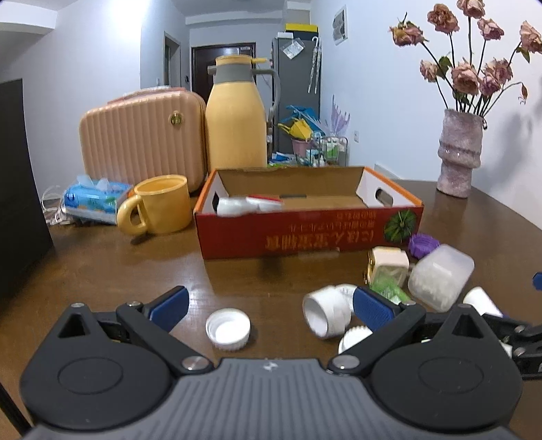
[request] Find the distance between the white pipe elbow at pixel (328, 315) and the translucent container at pixel (442, 277). (in millimeters) A rough figure will do. Write numbers in words.
[reply] One hundred forty-six millimetres.
[request] Please tell me whether the red cardboard box at pixel (307, 233) or the white pipe elbow at pixel (328, 315) is farther from the camera.
[reply] The red cardboard box.
[request] depth from camera for the translucent container at pixel (442, 277)
(in millimeters) A rough figure will do. Write numbers in words.
[reply] Two hundred thirty-five millimetres.
[request] the depth at the white cap at pixel (228, 329), in millimeters? A rough figure will do. Write numbers in words.
[reply] Two hundred nineteen millimetres.
